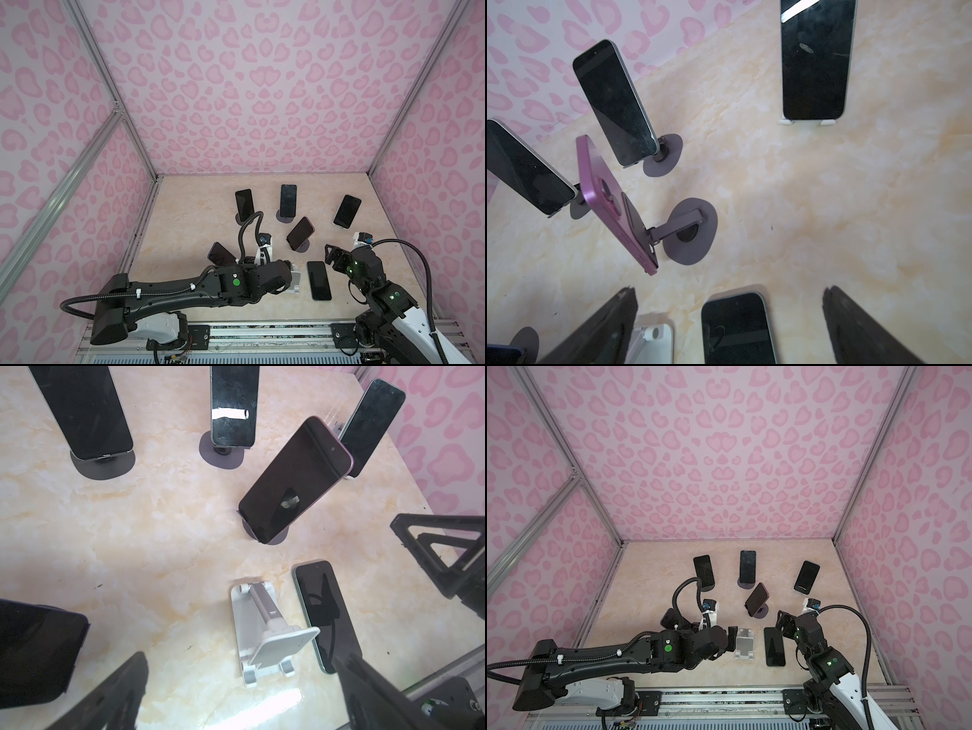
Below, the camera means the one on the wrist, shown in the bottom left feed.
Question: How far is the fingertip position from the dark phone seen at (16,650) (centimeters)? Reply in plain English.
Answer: The Euclidean distance from the gripper fingertips to the dark phone seen at (16,650) is 19.6cm.

